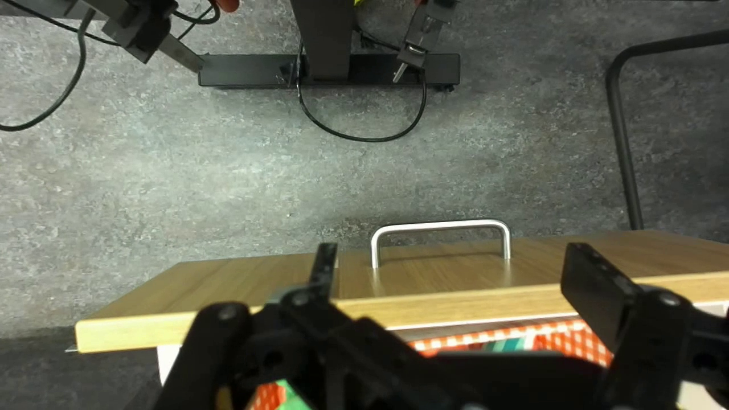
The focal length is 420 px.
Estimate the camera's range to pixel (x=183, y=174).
About 106.6 centimetres from the camera.
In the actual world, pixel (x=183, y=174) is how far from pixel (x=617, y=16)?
Roughly 116.2 centimetres.
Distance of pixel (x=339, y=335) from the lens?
9.3 centimetres.
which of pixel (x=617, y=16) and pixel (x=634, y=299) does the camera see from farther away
I think pixel (x=617, y=16).
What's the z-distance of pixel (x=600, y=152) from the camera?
Pixel (x=600, y=152) sits about 107.2 centimetres away.
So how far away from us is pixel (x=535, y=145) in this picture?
Close to 106.0 centimetres.
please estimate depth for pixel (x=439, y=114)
That's 104.2 centimetres.
